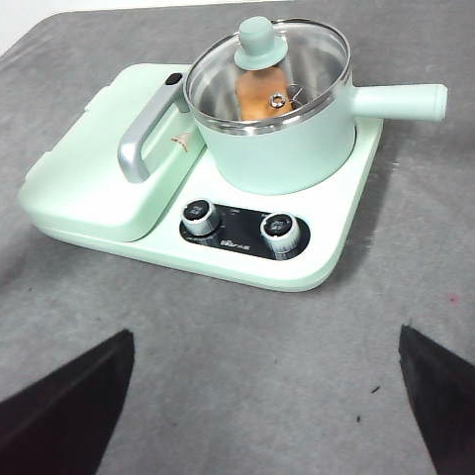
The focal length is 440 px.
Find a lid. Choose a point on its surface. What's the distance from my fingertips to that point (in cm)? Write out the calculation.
Where the fingertips would meet: at (269, 343), depth ≈ 12.3 cm
Lid: at (308, 51), depth ≈ 44.8 cm
Ahead = object depth - fingertip depth = 44.8 - 12.3 = 32.5 cm
Right of the fingertips ≈ 4.1 cm
Down from the fingertips ≈ -21.4 cm
Total distance = √(ahead² + right² + down²) = √(32.5² + 4.1² + (-21.4)²) = 39.1 cm
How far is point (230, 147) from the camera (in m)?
0.41
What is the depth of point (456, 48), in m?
0.60
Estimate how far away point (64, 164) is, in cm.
49.3
